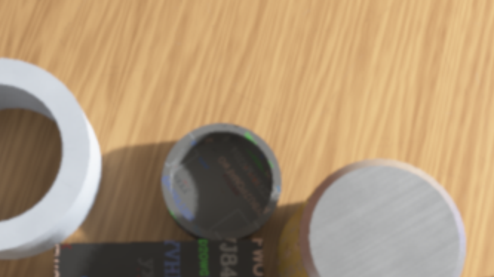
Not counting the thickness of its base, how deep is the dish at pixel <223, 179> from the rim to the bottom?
24 millimeters

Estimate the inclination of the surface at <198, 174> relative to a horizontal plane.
0 deg

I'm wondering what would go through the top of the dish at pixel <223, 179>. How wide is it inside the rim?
57 millimeters

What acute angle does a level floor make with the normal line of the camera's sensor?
76 deg

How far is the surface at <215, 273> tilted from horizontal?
0 deg

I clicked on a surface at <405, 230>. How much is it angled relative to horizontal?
0 deg

